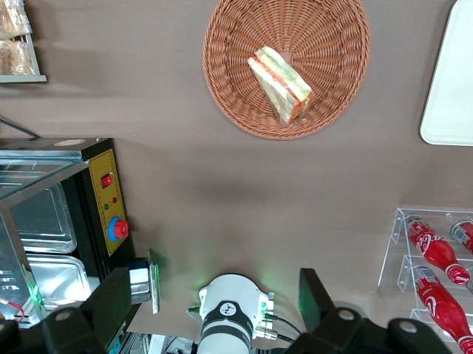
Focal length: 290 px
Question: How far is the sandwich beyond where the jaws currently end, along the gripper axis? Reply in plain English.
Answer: Still 12.9 inches.

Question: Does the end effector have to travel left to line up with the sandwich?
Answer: no

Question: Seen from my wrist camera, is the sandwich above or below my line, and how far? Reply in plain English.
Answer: Roughly 5.5 inches up.

